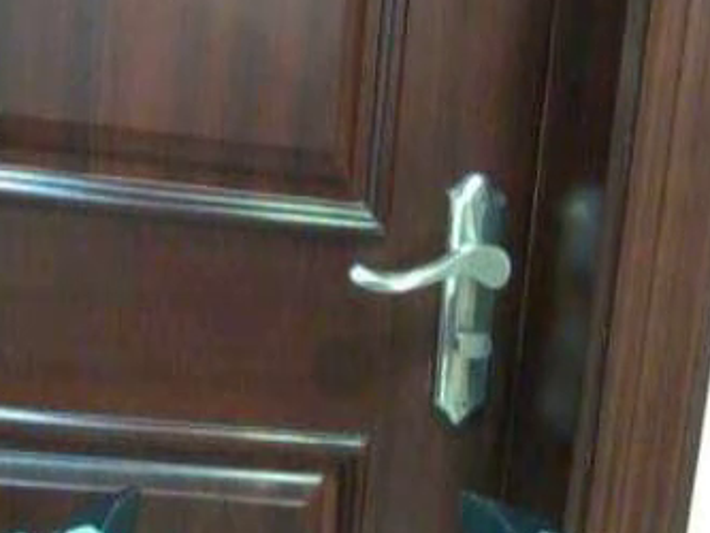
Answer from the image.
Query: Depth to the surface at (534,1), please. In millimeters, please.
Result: Approximately 470 millimeters.
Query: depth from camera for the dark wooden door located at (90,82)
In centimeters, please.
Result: Approximately 42.1 centimeters.
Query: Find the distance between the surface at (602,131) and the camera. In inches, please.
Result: Approximately 16.4 inches.
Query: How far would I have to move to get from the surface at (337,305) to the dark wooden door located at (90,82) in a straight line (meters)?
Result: Approximately 0.193 meters.
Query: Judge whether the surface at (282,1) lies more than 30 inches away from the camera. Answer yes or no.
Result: No.
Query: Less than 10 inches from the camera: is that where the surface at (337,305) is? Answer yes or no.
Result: No.
